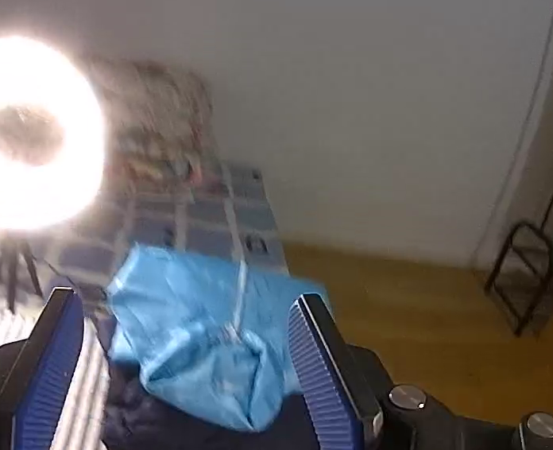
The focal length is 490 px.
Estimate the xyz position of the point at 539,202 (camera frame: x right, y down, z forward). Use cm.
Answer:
(132.1, -7.1, 218.9)

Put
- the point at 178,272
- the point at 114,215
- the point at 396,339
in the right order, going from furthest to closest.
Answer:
the point at 396,339 > the point at 114,215 > the point at 178,272

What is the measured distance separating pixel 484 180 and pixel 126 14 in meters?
1.672

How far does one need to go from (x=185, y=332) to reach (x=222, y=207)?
33.51 inches

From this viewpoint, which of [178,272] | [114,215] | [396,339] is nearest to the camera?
[178,272]

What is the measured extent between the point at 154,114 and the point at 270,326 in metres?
0.827

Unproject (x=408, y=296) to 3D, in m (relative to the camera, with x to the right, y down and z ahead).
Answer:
(0.534, 0.292, 1.906)

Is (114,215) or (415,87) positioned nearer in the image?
(114,215)

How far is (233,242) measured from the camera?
1.293 meters

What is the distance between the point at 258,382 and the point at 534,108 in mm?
1948

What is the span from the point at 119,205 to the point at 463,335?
131.9 centimetres

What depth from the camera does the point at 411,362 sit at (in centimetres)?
153.4

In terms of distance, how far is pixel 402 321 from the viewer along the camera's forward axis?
1.734 metres

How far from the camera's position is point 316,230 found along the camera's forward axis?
6.871ft

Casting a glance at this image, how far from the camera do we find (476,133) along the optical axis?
6.534 feet

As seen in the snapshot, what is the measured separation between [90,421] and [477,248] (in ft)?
6.663

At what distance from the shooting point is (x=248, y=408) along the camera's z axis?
58.9 cm

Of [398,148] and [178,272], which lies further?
[398,148]

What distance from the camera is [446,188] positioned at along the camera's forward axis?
2087 mm

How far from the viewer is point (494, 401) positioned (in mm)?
1420

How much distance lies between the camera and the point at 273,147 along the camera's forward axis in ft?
6.259

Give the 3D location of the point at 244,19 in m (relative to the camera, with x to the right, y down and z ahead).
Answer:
(-0.100, -0.744, 1.677)

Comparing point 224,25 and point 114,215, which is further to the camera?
point 224,25
